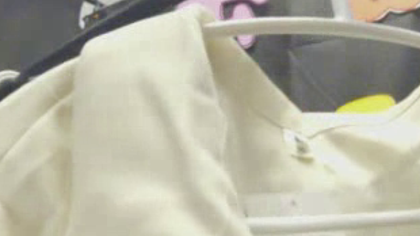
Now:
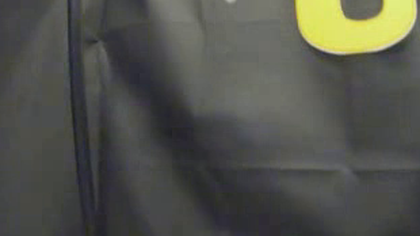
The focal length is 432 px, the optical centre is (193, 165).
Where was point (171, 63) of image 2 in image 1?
out of view
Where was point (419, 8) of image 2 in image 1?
hidden
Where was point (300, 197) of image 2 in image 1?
out of view
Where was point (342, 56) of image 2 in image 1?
out of view
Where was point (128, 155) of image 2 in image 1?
out of view
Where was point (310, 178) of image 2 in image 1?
out of view
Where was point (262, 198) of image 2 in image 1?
out of view
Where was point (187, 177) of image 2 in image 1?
out of view
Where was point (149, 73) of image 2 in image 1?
out of view
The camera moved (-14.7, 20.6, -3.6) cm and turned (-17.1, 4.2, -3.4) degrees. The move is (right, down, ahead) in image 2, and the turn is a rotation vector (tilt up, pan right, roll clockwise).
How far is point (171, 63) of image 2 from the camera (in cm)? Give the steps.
Match in image 1: out of view, so can't triangulate
Estimated depth ≈ 95.2 cm
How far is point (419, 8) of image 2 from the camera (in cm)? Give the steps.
Match in image 1: hidden, so can't triangulate
Estimated depth ≈ 76.4 cm
